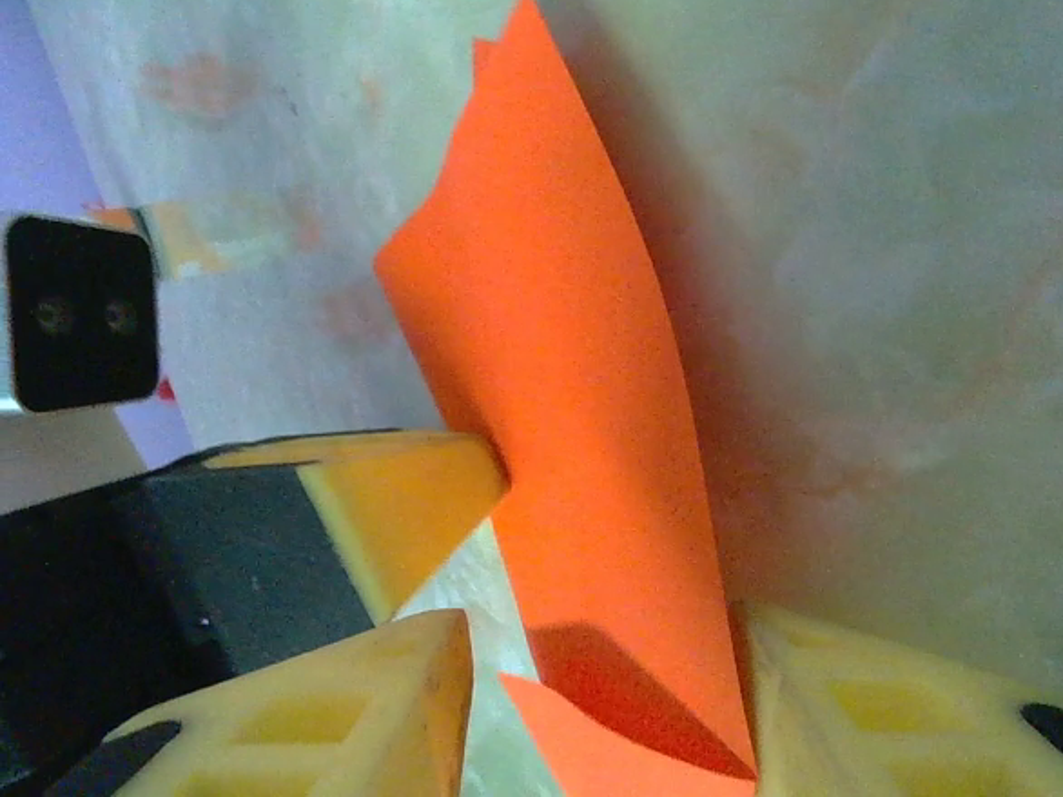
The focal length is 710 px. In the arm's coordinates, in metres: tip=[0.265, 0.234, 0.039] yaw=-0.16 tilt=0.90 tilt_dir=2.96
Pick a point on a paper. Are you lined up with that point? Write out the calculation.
Paper: pixel (581, 436)
Spot straight below the gripper: (709, 569)
Error right in the picture ~ -0.030 m
Error up in the picture ~ 0.009 m
Picture right, in the arm's axes = (cos(yaw), sin(yaw)) = (cos(-0.16), sin(-0.16)) = (0.987, -0.159)
Picture up, in the arm's axes = (-sin(yaw), cos(yaw)) = (0.159, 0.987)
Move = error right * picture right + error up * picture up = -0.030 * (0.987, -0.159) + 0.009 * (0.159, 0.987) = (-0.028, 0.014) m
New position = tip + move = (0.265, 0.234) + (-0.028, 0.014) = (0.237, 0.248) m
Distance to move = sqrt((-0.028)**2 + 0.014**2) = 0.031 m
Lined up (within 0.02 m)? 0.031 >= 0.02, so no
